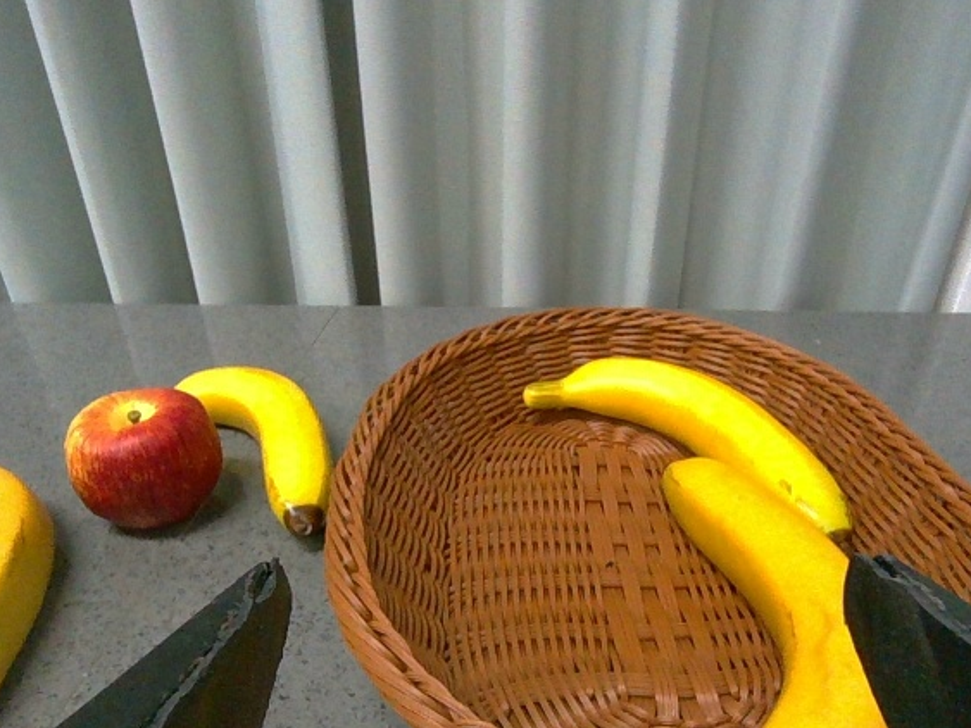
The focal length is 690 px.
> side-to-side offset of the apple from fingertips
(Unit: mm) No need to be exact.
left 176
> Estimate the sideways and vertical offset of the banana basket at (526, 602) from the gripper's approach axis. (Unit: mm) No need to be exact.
right 7, down 145
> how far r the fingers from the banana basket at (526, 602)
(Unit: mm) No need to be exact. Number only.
202
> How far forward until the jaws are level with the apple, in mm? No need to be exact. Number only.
201
